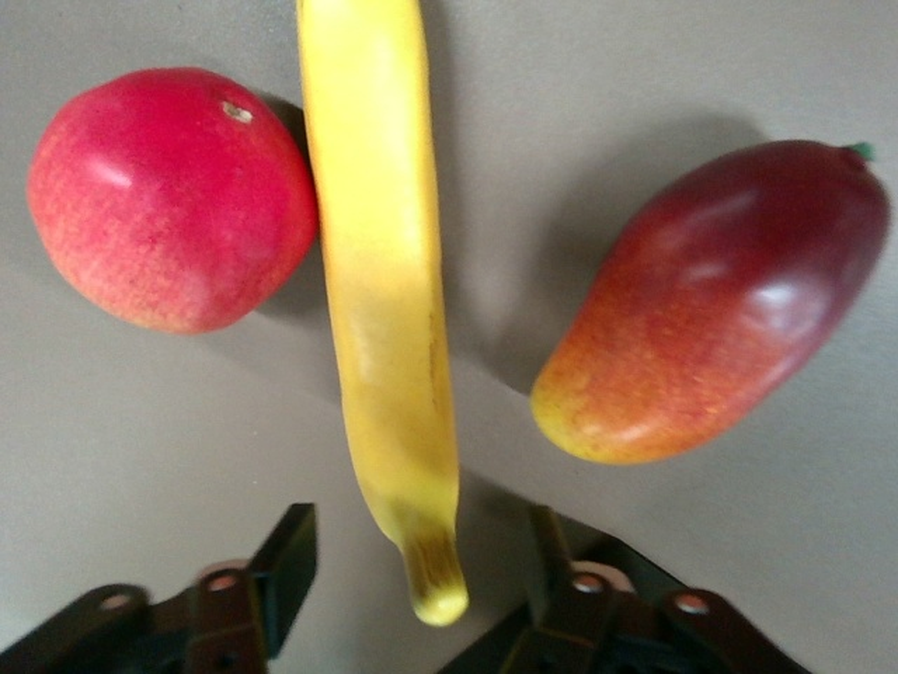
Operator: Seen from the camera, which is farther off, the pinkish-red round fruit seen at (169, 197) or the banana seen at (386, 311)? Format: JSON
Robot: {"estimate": "banana"}
